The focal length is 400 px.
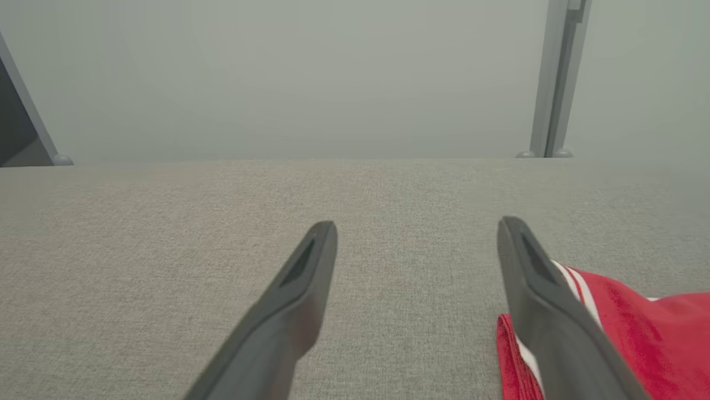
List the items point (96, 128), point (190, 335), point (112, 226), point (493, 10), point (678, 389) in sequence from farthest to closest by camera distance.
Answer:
1. point (96, 128)
2. point (493, 10)
3. point (112, 226)
4. point (190, 335)
5. point (678, 389)

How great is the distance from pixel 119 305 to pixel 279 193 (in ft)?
0.524

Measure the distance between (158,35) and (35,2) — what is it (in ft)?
0.690

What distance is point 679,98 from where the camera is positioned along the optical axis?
0.632 m

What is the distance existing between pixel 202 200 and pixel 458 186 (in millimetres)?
247

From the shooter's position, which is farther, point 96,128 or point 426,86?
point 96,128

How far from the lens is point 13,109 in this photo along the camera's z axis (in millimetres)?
1618

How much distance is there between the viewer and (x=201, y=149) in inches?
32.84

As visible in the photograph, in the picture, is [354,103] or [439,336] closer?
[439,336]

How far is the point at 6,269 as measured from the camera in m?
0.335

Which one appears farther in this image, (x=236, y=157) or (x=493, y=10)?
(x=236, y=157)

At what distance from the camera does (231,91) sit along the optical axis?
0.760 meters

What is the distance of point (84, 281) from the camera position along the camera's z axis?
1.024ft

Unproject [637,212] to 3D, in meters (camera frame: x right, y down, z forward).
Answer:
(0.252, 0.012, 0.327)

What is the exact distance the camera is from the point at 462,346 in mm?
229

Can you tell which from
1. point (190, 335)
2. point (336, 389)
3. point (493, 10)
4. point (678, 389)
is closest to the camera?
point (678, 389)

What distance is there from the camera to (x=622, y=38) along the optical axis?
1.977ft

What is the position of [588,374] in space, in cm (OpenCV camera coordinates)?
(3.7, 2.8, 6.0)

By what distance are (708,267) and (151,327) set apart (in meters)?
0.392

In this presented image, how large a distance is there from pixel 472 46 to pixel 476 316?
54.1 cm

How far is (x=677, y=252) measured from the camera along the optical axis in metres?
0.281

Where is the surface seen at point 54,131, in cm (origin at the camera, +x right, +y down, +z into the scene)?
(-59.2, -13.7, 86.4)

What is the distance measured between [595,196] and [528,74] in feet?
1.254
